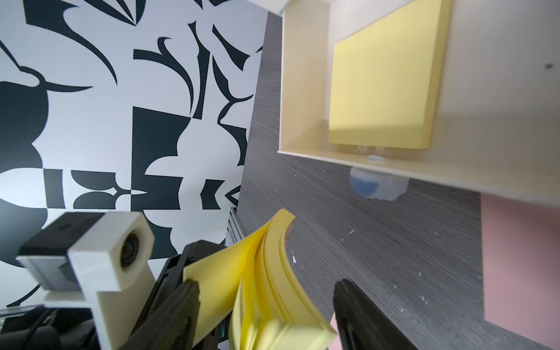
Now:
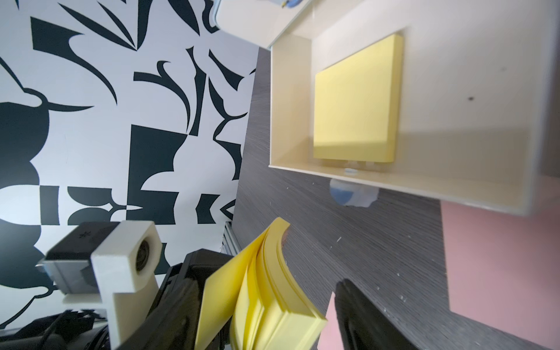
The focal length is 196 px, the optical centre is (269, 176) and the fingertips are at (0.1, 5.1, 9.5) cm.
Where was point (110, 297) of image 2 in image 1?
[94, 296]
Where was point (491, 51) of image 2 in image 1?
out of view
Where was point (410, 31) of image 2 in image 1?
out of view
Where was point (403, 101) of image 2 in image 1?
[446, 76]
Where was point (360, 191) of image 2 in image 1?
[387, 182]
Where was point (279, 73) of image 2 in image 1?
[292, 45]
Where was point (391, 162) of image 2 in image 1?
[425, 149]
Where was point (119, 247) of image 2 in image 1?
[100, 242]
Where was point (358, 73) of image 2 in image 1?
[390, 41]
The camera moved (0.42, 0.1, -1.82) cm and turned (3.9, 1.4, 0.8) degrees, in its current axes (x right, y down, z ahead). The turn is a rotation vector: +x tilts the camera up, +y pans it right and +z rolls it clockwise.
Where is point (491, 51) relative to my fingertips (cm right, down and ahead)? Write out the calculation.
Match in image 1: out of view, so can't triangulate
Depth by eye ≈ 9.6 cm
Right of the camera ≈ 10.9 cm
Down from the camera ≈ -5.7 cm
Offset = (right, down, depth) − fingertips = (10.9, -5.7, 9.6) − (0.1, 5.1, 9.5) = (10.8, -10.8, 0.1) cm
If I closed now, would that point be between the fingertips? no
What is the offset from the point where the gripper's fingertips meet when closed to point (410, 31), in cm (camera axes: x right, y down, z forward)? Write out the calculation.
Match in image 1: out of view, so can't triangulate
Depth by eye ≈ 12.4 cm
Right of the camera ≈ 8.9 cm
Down from the camera ≈ -8.6 cm
Offset = (right, down, depth) − fingertips = (8.9, -8.6, 12.4) − (0.1, 5.1, 9.5) = (8.8, -13.7, 2.9) cm
If I closed now, would that point be between the fingertips? no
